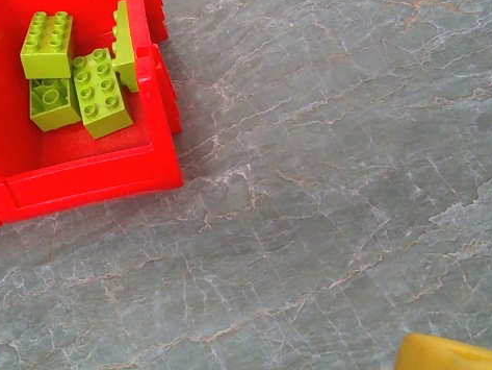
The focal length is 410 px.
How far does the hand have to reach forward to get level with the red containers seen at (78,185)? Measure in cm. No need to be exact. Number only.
15
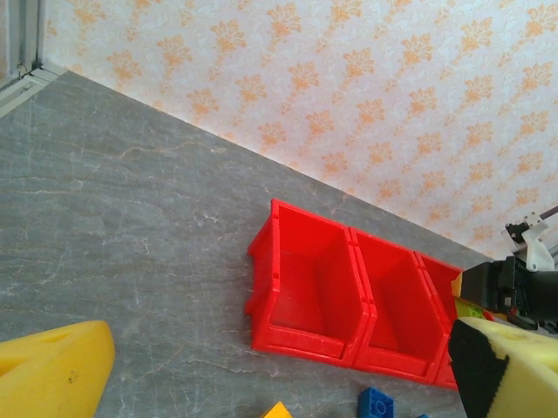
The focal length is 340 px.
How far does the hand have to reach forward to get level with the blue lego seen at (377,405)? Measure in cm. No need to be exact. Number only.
18
